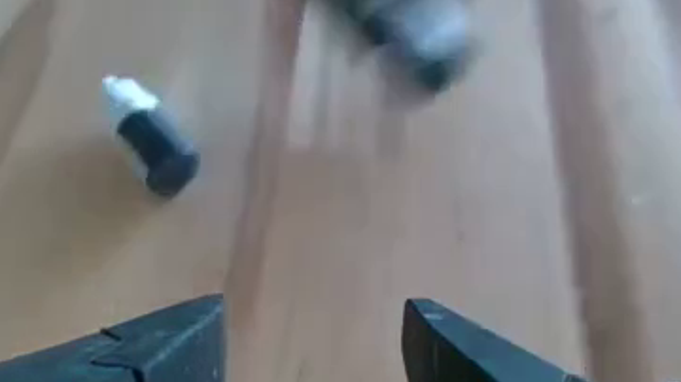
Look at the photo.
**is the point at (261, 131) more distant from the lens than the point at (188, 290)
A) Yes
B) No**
A)

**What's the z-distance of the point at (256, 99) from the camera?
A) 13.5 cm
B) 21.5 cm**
B)

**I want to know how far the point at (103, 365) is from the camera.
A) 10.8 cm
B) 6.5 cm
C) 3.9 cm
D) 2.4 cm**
B)

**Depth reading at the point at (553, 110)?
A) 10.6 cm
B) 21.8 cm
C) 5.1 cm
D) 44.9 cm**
B)

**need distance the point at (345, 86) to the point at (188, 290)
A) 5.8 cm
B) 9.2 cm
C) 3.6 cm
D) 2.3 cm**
B)

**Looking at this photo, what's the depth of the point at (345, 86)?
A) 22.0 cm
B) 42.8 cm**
A)

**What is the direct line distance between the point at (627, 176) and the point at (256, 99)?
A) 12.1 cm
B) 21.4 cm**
A)

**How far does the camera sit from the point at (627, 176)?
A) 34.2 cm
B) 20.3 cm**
B)

